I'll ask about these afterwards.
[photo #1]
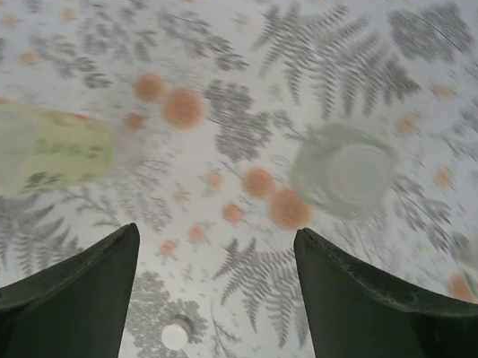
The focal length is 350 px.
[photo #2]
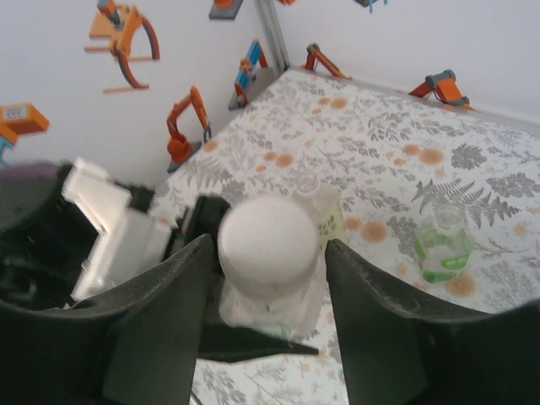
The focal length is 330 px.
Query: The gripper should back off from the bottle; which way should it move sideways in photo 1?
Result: right
